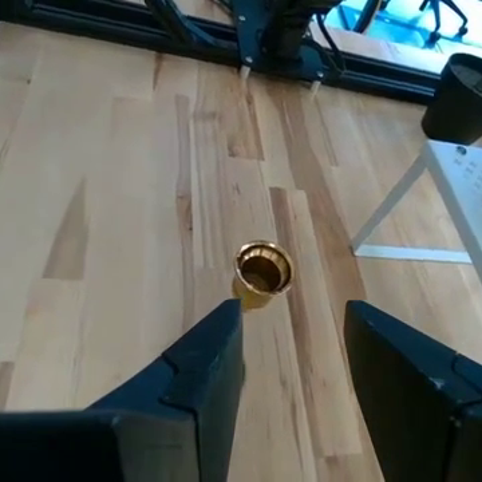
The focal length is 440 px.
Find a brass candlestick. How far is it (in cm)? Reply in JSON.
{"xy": [261, 260], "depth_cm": 23.4}
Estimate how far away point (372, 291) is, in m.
0.448
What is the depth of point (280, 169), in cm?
51.3
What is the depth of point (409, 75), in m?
0.720
